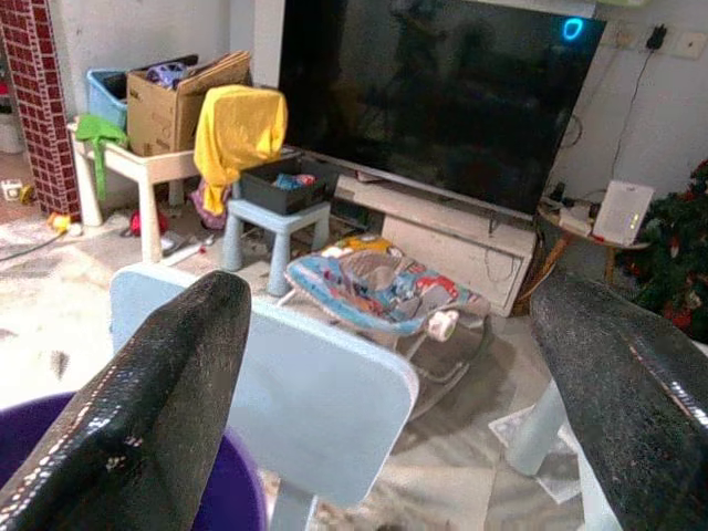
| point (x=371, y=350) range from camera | 454mm |
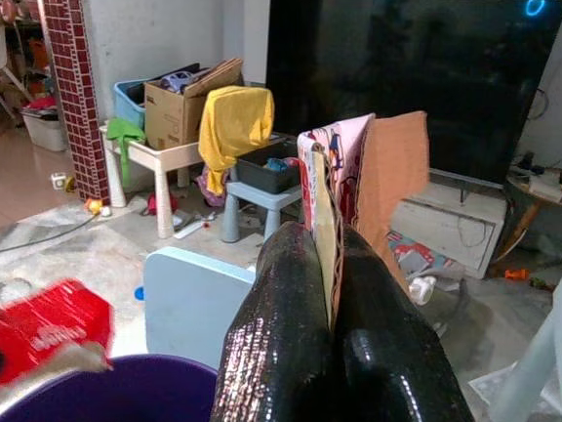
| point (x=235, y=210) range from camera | 1708mm |
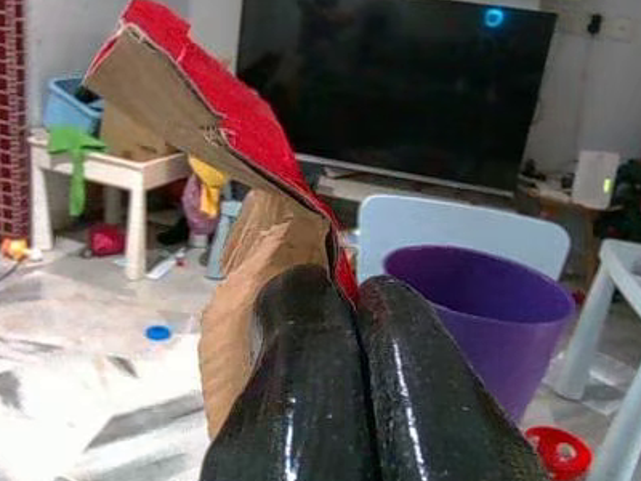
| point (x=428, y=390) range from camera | 66mm |
